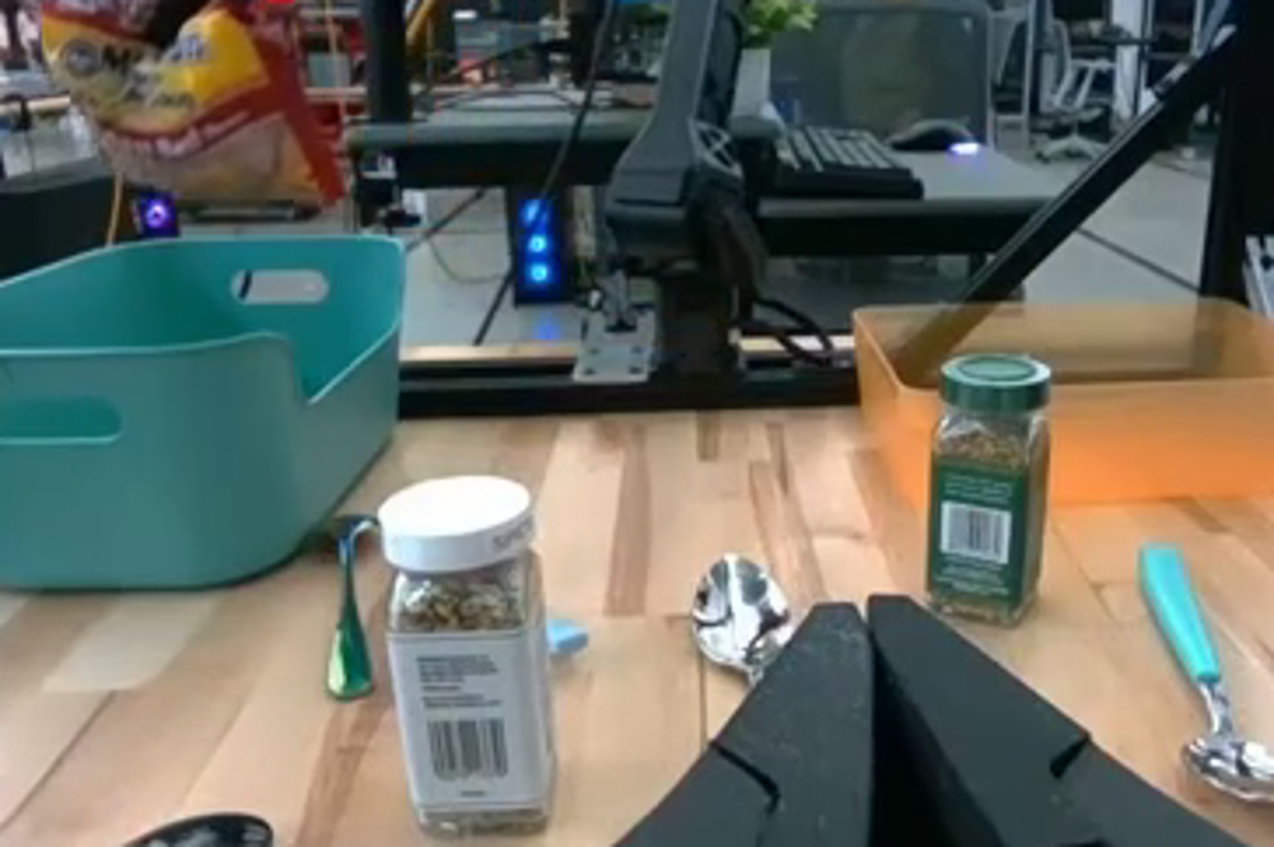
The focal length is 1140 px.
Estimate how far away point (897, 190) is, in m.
1.218
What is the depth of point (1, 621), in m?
0.497
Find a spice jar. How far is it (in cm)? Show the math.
Position in the image: (467, 624)
Edge pixels: (456, 477), (481, 826)
Apparent span = √((481 − 456)² + (826 − 477)²) = 350 px
Real span ≈ 11.1 cm
Distance = focal length × real span ÷ apparent span = 1140 × 11.1 ÷ 350 = 36.2 cm
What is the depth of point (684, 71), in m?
0.714
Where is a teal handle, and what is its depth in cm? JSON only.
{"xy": [1167, 582], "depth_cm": 48.3}
